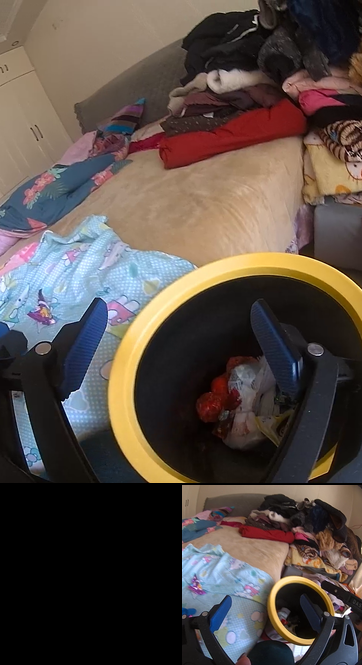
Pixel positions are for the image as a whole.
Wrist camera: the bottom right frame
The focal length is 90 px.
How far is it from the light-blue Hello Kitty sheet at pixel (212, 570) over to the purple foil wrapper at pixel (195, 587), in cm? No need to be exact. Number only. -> 10
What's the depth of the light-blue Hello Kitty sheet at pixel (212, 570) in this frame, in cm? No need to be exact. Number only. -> 27
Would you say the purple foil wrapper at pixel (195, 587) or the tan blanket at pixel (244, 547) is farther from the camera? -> tan blanket
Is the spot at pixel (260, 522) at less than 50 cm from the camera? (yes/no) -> no
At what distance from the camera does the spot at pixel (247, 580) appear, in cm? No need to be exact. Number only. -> 29
